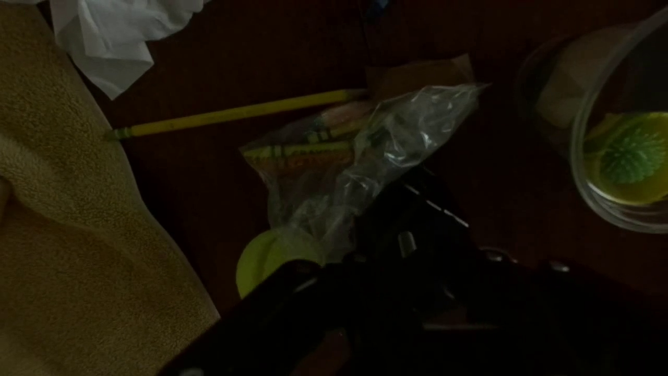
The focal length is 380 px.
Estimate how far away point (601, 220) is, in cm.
28.7
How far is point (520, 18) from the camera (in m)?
0.229
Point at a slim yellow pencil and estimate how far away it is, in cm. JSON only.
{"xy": [340, 95], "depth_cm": 24.6}
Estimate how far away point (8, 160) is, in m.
0.249
